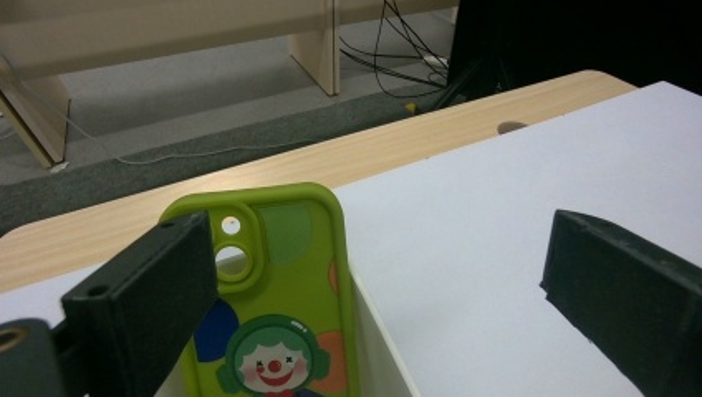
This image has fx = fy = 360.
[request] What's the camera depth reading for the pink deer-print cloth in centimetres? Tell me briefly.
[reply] I can't tell, because I don't see any pink deer-print cloth.
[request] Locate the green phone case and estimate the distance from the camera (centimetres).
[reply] <277, 301>, 15 cm
